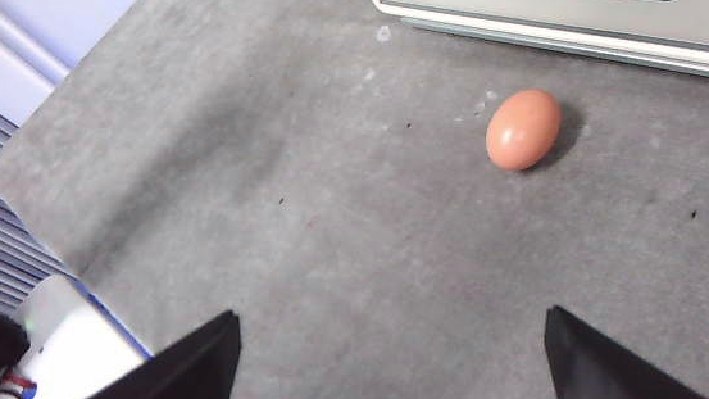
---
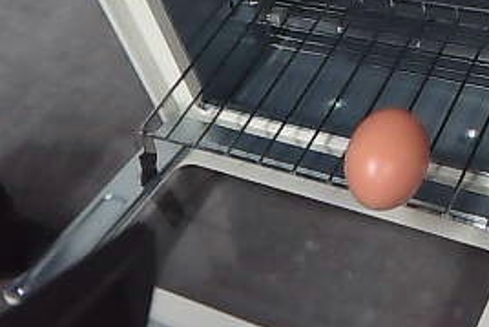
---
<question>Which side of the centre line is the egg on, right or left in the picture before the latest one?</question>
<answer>right</answer>
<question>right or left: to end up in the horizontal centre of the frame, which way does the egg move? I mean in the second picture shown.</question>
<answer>left</answer>
